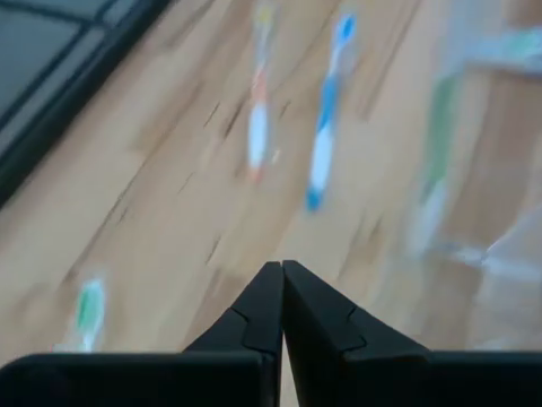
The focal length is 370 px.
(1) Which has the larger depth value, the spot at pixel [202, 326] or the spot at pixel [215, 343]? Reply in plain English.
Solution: Between the spot at pixel [202, 326] and the spot at pixel [215, 343], the object deeper in the scene is the spot at pixel [202, 326].
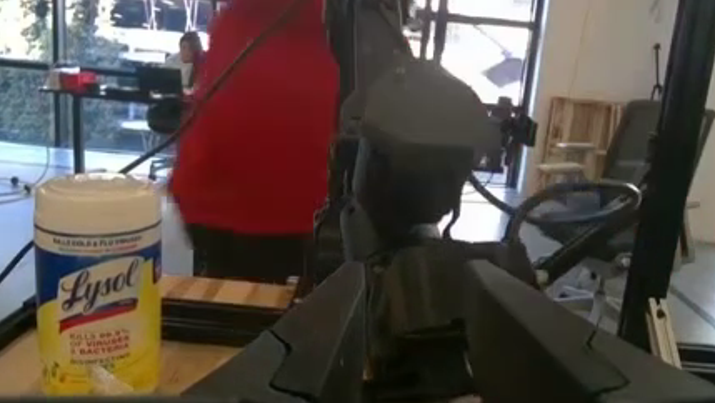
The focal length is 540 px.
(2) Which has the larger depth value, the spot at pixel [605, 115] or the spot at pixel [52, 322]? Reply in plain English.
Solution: Between the spot at pixel [605, 115] and the spot at pixel [52, 322], the object deeper in the scene is the spot at pixel [605, 115].
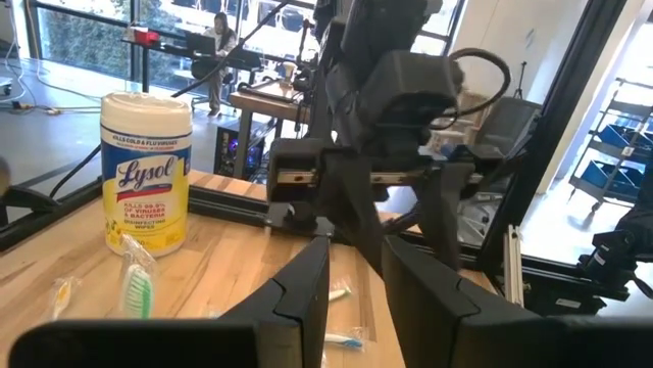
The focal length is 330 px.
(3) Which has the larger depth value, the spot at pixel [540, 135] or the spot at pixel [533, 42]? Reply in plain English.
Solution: Between the spot at pixel [540, 135] and the spot at pixel [533, 42], the object deeper in the scene is the spot at pixel [533, 42].
